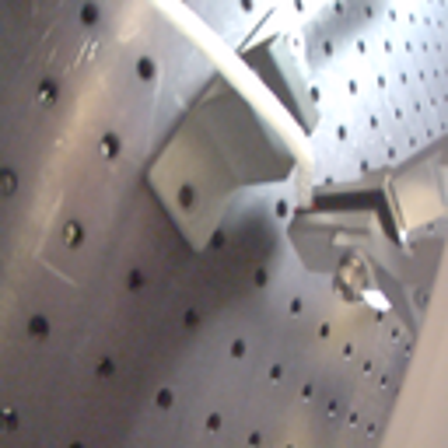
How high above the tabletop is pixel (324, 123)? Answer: about 0.000 m
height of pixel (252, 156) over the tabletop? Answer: about 0.019 m
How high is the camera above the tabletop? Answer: about 0.115 m
